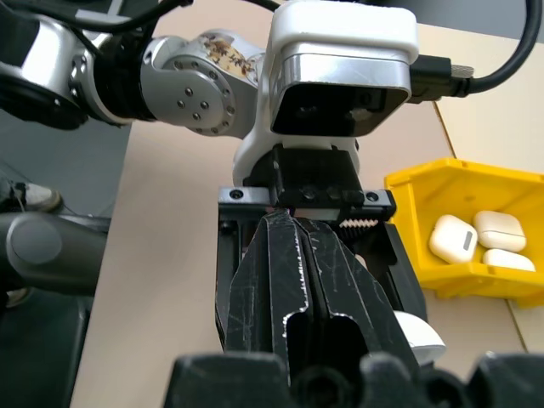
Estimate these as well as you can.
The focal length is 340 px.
Looking at the spot at pixel x=274, y=36 and the spot at pixel x=458, y=92, what sits nearer the lens is the spot at pixel x=274, y=36.
Of the two, the spot at pixel x=216, y=92 and the spot at pixel x=463, y=84, the farther is the spot at pixel x=216, y=92.
The spot at pixel x=415, y=297 appears at a camera distance of 12 cm.
Between the spot at pixel x=24, y=274 and the spot at pixel x=524, y=42, the greater distance from the camera belongs to the spot at pixel x=24, y=274.
Between the spot at pixel x=415, y=297 and the spot at pixel x=458, y=92, the distance is 8 cm.
